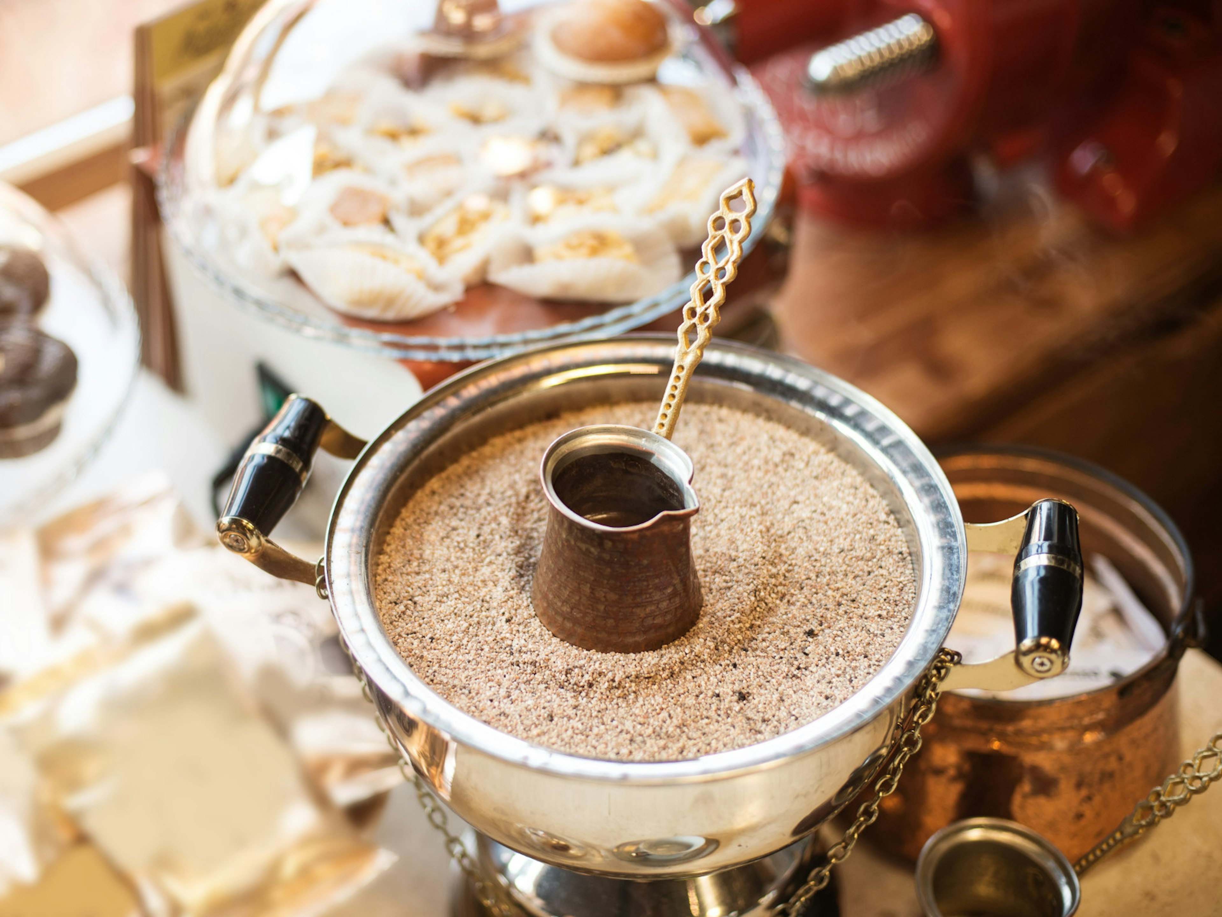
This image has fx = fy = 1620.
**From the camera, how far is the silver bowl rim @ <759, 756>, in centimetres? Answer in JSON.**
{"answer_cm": 61.5}

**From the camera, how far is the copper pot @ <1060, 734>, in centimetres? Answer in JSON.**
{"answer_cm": 78.0}

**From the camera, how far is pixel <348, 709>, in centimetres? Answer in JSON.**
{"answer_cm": 97.0}

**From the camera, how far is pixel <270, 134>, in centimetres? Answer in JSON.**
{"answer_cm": 100.2}

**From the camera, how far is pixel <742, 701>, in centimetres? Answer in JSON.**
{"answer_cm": 66.4}

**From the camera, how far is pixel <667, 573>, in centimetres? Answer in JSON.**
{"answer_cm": 65.8}

